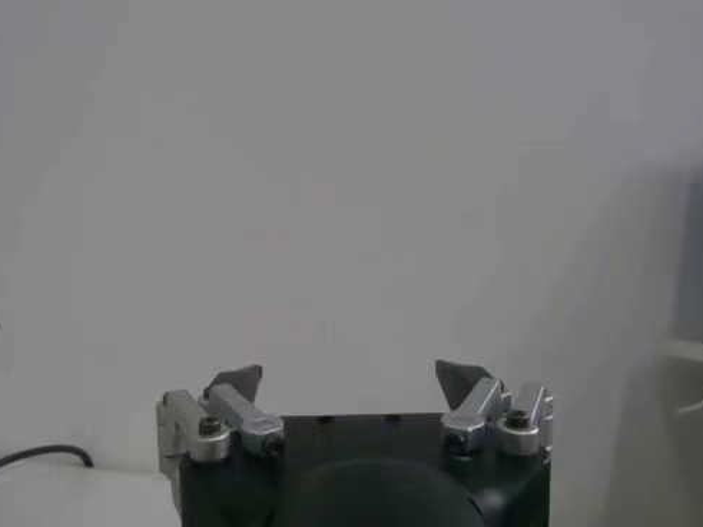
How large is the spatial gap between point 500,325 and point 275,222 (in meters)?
0.27

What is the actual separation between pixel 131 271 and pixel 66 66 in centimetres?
22.2

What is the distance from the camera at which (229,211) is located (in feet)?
1.63

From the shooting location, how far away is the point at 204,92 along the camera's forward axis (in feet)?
1.63

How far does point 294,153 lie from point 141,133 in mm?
161

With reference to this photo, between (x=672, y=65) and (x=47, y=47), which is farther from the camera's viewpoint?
(x=672, y=65)

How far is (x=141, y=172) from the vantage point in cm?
48.7

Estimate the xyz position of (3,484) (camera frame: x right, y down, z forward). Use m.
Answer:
(-0.314, 0.199, 0.409)

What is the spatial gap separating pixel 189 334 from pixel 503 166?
15.31 inches

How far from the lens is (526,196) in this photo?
539mm

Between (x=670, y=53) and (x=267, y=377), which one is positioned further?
(x=670, y=53)

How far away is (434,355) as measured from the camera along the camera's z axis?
20.46 inches

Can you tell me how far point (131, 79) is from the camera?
48.7cm

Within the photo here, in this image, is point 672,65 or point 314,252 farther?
point 672,65

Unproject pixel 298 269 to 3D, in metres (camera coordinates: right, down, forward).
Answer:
(-0.057, 0.007, 0.503)

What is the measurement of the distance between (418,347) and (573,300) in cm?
18.8

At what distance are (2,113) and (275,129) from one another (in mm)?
279

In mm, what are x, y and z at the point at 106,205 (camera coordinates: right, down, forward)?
(-255, -60, 482)

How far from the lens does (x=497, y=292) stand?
532 mm

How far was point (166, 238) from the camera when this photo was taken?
488 millimetres

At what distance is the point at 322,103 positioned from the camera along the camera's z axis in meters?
0.51
